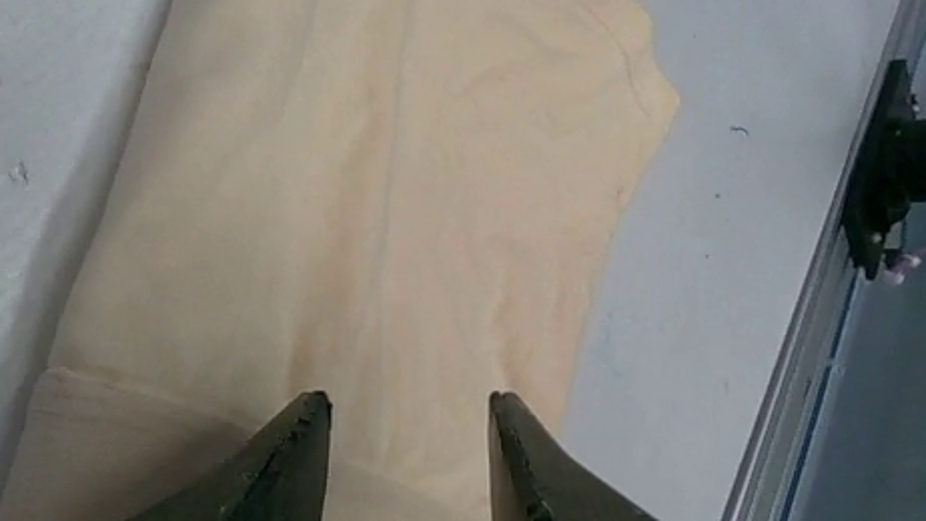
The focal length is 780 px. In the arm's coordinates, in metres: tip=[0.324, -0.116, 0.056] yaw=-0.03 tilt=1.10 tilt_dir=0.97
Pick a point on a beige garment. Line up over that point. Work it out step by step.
Beige garment: pixel (407, 105)
Going straight down, the gripper lands at: (283, 384)
Gap right in the image ≈ 0.042 m
Gap up in the image ≈ 0.070 m
Image right, in the arm's axes = (cos(yaw), sin(yaw)) = (cos(-0.03), sin(-0.03)) = (1.000, -0.030)
Image up, in the arm's axes = (-sin(yaw), cos(yaw)) = (0.030, 1.000)
Move = gap right × image right + gap up × image up = 0.042 × (1.000, -0.030) + 0.070 × (0.030, 1.000) = (0.044, 0.069) m
Goal = tip + move = (0.324, -0.116) + (0.044, 0.069) = (0.368, -0.047) m
Length of the move = √(0.044² + 0.069²) = 0.082 m
Lined up before the move (within 0.02 m)? 0.082 ≥ 0.02, so no
